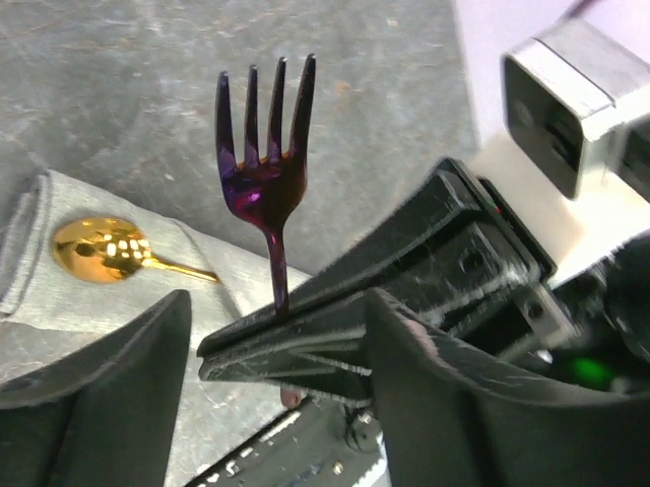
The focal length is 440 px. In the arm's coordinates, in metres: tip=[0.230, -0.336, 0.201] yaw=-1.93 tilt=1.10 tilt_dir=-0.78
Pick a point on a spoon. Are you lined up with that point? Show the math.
Spoon: pixel (103, 251)
Where the gripper would land, going straight down: (113, 287)
Offset right in the picture ≈ -0.013 m
Offset up in the picture ≈ 0.022 m
Picture right, in the arm's axes = (cos(yaw), sin(yaw)) = (cos(-1.93), sin(-1.93)) = (-0.352, -0.936)
Picture up, in the arm's axes = (-sin(yaw), cos(yaw)) = (0.936, -0.352)
Move = offset right · picture right + offset up · picture up = -0.013 · (-0.352, -0.936) + 0.022 · (0.936, -0.352) = (0.025, 0.004) m
Goal = tip + move = (0.230, -0.336) + (0.025, 0.004) = (0.255, -0.332) m
Length of the move = √(0.025² + 0.004²) = 0.025 m
Lined up (within 0.02 m)? 0.025 ≥ 0.02, so no
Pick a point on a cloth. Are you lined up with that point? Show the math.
Cloth: pixel (46, 299)
Where the gripper would land, going straight down: (113, 287)
Offset right in the picture ≈ -0.041 m
Offset up in the picture ≈ -0.006 m
Picture right, in the arm's axes = (cos(yaw), sin(yaw)) = (cos(-1.93), sin(-1.93)) = (-0.352, -0.936)
Picture up, in the arm's axes = (-sin(yaw), cos(yaw)) = (0.936, -0.352)
Move = offset right · picture right + offset up · picture up = -0.041 · (-0.352, -0.936) + (-0.006) · (0.936, -0.352) = (0.009, 0.040) m
Goal = tip + move = (0.230, -0.336) + (0.009, 0.040) = (0.239, -0.296) m
Length of the move = √(0.009² + 0.040²) = 0.041 m
Lined up (within 0.02 m)? 0.041 ≥ 0.02, so no
